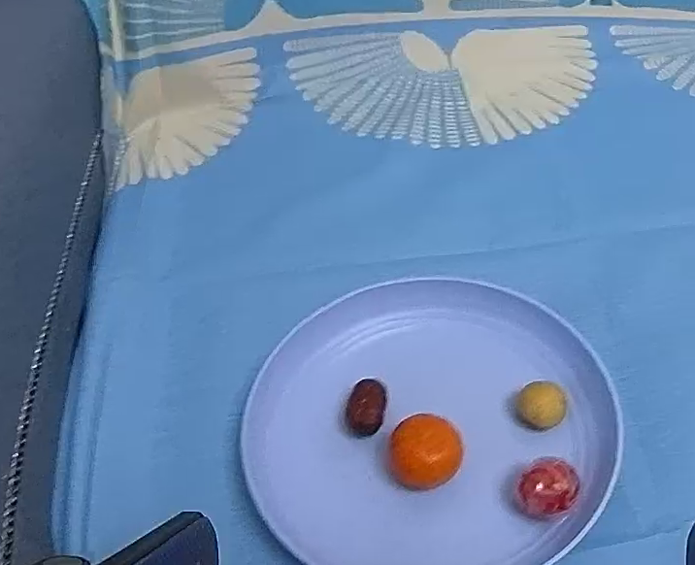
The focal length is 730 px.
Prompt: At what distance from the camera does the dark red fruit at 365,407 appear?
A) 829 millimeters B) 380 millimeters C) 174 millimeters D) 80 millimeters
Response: B)

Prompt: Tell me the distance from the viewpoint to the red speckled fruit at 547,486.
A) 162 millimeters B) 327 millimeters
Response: B)

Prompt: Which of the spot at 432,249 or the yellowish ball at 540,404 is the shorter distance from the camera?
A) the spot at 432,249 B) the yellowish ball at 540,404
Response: B)

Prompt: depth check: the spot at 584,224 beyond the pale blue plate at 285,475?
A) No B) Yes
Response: B)

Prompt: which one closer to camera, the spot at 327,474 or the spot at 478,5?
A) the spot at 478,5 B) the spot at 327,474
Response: B)

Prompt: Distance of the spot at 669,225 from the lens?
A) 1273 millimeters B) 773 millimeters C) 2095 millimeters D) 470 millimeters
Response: D)

